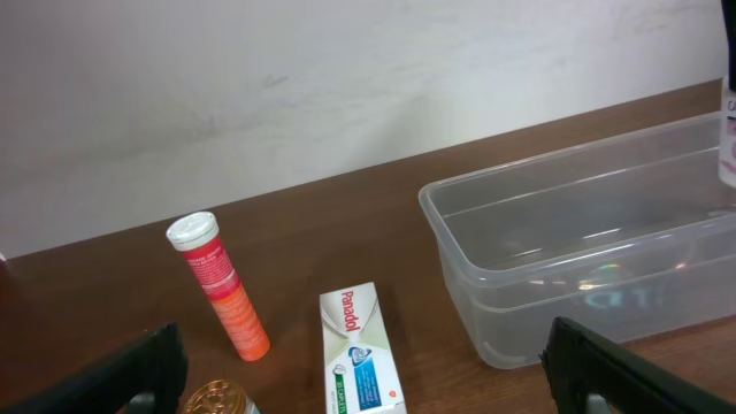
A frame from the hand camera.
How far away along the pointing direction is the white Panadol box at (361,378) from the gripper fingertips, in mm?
106 millimeters

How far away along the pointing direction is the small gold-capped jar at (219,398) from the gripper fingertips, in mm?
84 millimeters

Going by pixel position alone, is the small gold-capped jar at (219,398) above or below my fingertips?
below

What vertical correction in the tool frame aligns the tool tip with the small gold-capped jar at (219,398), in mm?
down: 137 millimeters

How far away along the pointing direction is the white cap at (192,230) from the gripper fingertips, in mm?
150 millimeters

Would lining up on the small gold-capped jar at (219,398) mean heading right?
no

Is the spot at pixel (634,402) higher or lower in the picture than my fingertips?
lower

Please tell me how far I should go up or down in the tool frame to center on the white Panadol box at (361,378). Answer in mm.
down: 145 millimeters

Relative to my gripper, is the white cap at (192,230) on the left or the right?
left

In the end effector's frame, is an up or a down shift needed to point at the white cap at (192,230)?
down

